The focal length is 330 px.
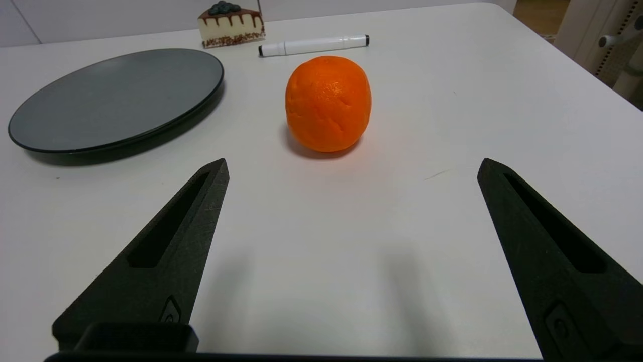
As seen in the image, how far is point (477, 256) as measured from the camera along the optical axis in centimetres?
21.2

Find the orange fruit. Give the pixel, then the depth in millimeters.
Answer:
[329, 102], 253 millimeters

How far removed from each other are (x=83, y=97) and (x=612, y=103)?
1.905 ft

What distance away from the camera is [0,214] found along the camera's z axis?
27.2cm

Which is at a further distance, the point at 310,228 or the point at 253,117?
the point at 253,117

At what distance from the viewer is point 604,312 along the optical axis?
0.067m

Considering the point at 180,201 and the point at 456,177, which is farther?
the point at 456,177

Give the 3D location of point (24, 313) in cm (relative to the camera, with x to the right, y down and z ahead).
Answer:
(-18.9, 8.1, 20.6)

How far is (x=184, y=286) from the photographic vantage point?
0.089m

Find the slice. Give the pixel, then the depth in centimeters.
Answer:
(231,25), 48.3 centimeters

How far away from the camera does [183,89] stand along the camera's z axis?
39.0cm

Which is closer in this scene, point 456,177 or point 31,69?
point 456,177

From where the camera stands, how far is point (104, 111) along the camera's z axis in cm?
36.8

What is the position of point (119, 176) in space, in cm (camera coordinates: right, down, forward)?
(-18.7, -0.8, 29.8)

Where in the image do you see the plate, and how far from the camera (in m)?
(116, 98), 0.391 m

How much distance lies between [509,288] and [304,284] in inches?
4.89

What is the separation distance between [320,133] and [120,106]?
261mm

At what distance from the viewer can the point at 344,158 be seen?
294 millimetres

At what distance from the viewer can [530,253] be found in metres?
0.091

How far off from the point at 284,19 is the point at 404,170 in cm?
42.2
